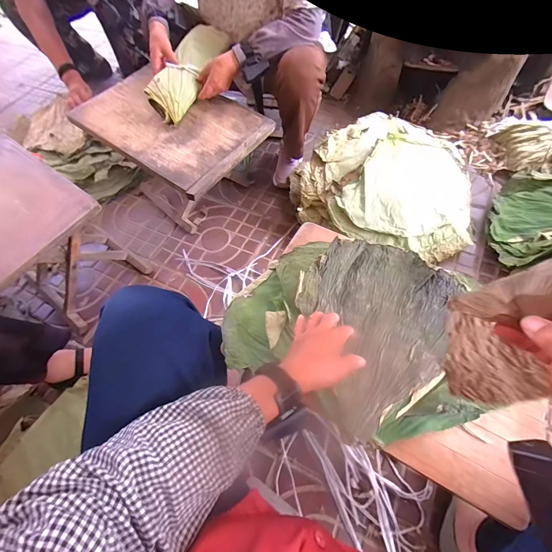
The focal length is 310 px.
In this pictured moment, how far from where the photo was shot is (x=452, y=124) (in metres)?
1.145

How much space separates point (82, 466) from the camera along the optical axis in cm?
24.8

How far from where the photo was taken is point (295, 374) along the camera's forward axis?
0.384 metres

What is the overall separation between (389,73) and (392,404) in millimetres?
1183

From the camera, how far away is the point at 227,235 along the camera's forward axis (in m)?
1.018

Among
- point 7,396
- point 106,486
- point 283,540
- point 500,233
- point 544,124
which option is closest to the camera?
point 106,486

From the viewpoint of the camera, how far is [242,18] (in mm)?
815

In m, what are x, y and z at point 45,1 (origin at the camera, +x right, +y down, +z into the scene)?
(-0.797, -0.949, 1.055)

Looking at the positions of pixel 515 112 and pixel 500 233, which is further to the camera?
pixel 515 112

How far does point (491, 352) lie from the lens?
0.337 meters

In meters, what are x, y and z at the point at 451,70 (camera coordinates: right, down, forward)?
(0.594, -0.694, 1.033)

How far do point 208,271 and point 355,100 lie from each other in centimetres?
93.5

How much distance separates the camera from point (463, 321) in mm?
328

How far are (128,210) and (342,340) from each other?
0.961 meters

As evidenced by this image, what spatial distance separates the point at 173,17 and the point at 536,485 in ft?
3.748

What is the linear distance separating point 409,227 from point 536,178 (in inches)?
18.80

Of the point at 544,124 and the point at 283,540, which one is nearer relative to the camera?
the point at 283,540

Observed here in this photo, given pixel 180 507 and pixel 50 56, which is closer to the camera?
pixel 180 507

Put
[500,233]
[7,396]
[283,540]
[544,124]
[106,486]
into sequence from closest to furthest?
[106,486], [283,540], [7,396], [500,233], [544,124]

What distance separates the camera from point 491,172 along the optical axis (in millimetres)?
1056

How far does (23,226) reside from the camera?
680mm

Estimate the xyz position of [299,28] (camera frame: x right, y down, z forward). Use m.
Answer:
(0.058, -0.606, 0.749)

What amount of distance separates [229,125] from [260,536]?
2.701ft
